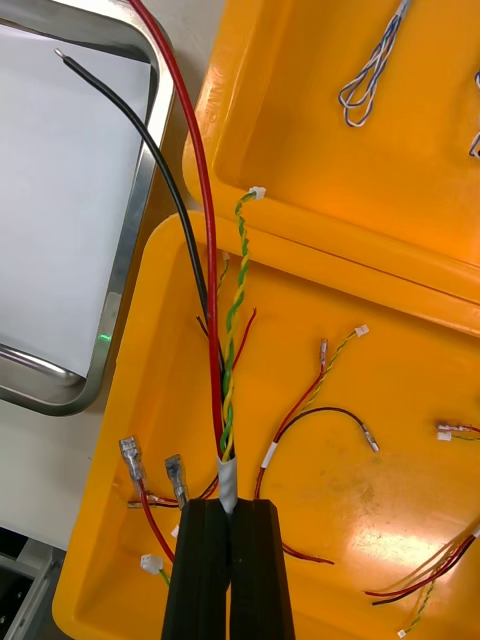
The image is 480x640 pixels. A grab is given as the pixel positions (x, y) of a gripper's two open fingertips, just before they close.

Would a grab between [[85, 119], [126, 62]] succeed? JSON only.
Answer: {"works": true}

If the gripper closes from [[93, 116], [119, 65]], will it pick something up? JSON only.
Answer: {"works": true}

